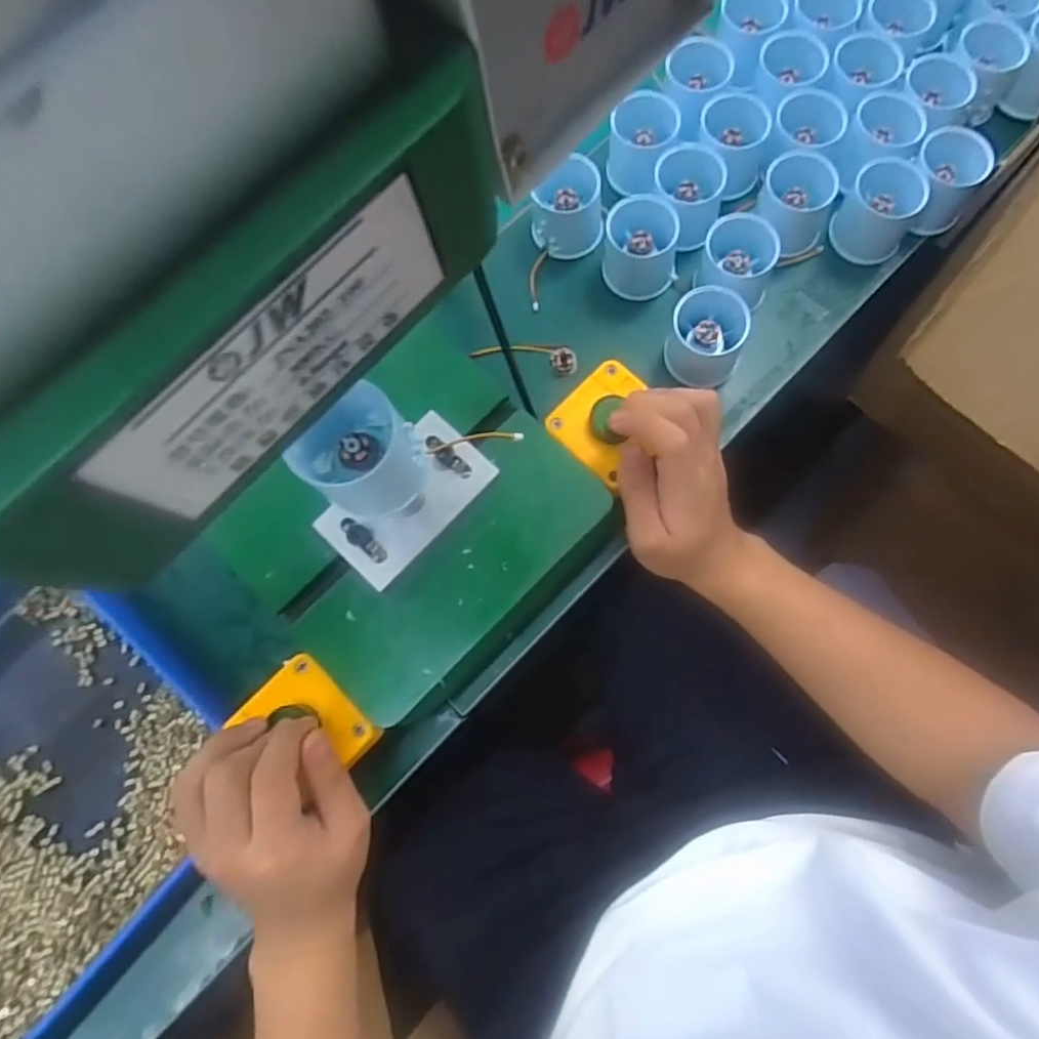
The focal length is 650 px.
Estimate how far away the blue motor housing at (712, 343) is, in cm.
46.6
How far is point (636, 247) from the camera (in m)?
0.462
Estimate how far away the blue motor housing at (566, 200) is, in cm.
48.9
